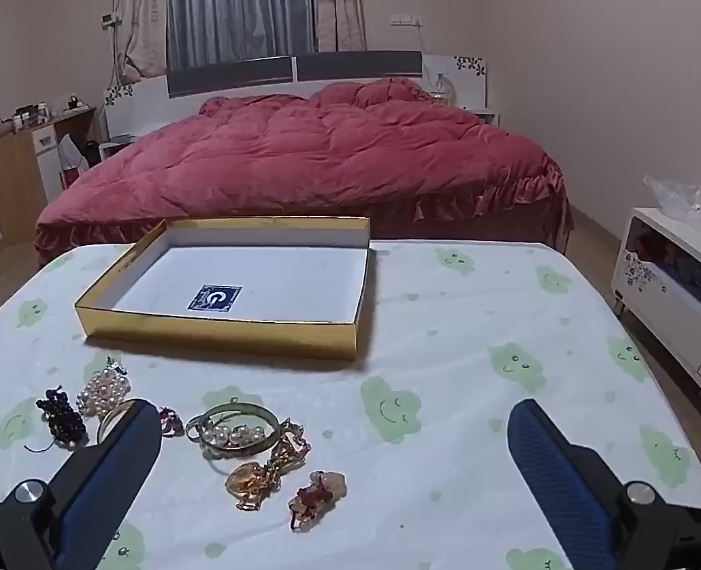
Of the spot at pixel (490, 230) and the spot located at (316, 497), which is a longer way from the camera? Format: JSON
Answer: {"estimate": "spot at pixel (490, 230)"}
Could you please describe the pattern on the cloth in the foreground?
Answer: The white cloth is printed with pale green cloud-like shapes, some with smiling faces.
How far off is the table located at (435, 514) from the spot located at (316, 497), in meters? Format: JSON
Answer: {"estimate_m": 0.074}
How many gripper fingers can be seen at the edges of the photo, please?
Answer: Two gripper fingers
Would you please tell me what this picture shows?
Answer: A gripper reaches over a cloth-covered surface holding assorted jewellery and accessories beside a shallow open container, with a bed in the room behind.
